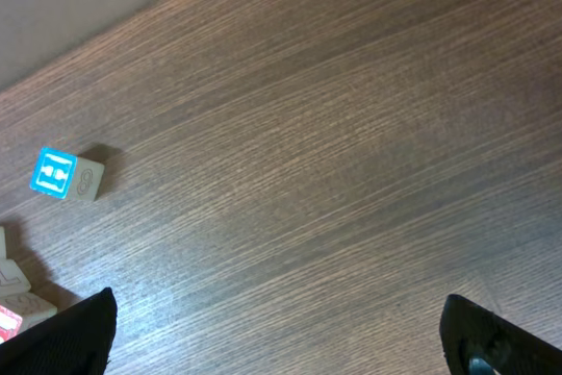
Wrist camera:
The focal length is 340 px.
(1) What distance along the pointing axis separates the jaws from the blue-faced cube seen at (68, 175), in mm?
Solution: Close to 138 millimetres.
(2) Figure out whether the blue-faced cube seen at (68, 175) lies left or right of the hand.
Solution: The blue-faced cube seen at (68, 175)? left.
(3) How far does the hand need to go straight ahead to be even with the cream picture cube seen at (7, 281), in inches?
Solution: The cream picture cube seen at (7, 281) is 5 inches ahead.
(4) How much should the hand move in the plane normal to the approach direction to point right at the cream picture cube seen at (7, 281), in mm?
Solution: The sideways and vertical offset from the gripper's axis to the cream picture cube seen at (7, 281) is 197 millimetres left and 92 millimetres down.
